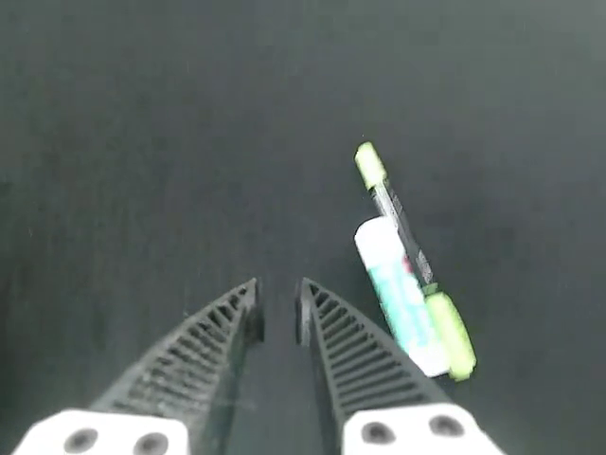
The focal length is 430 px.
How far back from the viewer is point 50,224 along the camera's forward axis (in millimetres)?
228

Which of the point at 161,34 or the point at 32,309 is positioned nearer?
the point at 32,309

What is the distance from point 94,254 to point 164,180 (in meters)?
0.06

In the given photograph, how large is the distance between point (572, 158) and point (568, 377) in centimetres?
14.0

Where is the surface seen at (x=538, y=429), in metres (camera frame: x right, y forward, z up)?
(0.118, 0.210, -0.101)

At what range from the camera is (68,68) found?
27.3 centimetres

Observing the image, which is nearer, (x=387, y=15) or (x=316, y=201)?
(x=316, y=201)

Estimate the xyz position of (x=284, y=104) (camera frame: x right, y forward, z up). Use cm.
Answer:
(-0.8, 27.6, 7.6)

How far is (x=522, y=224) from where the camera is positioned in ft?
0.84

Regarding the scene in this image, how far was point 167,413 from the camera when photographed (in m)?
0.08

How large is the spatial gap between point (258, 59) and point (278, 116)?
48mm

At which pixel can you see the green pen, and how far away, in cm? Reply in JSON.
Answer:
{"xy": [392, 210], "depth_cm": 24.5}

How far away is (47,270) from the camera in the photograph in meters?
0.22

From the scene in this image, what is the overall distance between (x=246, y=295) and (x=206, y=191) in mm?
134

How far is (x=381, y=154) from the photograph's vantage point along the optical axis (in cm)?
26.7

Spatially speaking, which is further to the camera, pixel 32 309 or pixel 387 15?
pixel 387 15

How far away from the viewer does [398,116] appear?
28.1 centimetres

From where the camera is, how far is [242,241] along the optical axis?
0.770 ft
